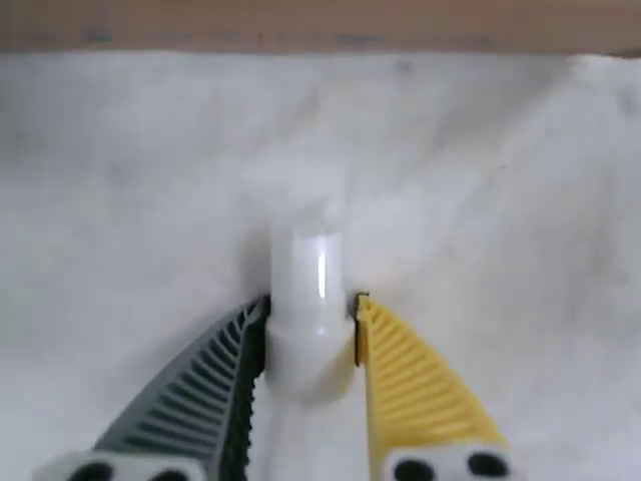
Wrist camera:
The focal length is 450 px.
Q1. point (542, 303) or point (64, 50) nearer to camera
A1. Looks like point (64, 50).

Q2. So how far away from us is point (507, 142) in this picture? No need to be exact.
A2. 0.13 meters.

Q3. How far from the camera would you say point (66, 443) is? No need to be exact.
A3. Approximately 0.14 meters.

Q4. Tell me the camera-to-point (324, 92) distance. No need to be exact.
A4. The depth is 0.13 meters.

